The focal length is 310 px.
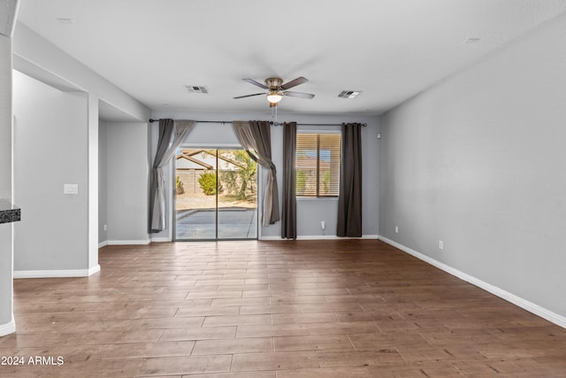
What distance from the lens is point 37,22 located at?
2.92 meters

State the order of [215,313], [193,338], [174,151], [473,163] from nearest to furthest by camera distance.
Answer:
[193,338] < [215,313] < [473,163] < [174,151]

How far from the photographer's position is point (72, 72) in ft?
12.2

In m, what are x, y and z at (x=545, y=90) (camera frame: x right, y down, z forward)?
(2.48, -0.93, 2.90)

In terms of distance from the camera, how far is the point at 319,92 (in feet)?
16.9

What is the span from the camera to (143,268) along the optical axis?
4.49m

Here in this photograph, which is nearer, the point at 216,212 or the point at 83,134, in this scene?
the point at 83,134

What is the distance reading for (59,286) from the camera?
145 inches

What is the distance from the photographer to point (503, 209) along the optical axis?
11.1ft

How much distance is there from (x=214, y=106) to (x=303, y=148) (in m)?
2.07

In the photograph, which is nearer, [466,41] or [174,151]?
[466,41]

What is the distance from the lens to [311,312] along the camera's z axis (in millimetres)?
2967

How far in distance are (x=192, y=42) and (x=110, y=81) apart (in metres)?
2.09

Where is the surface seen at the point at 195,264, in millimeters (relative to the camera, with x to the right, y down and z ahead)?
(-1345, 1160, 4742)

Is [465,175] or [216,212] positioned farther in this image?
[216,212]

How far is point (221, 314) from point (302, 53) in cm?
298

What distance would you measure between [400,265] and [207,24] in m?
4.14

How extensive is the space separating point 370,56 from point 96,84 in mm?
3702

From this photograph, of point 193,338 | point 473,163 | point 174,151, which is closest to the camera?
point 193,338

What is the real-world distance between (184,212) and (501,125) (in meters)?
5.78

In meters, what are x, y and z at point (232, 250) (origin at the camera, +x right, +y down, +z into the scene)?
(-0.94, 1.14, 5.66)

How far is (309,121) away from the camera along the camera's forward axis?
6742mm

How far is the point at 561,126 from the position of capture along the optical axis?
9.02ft
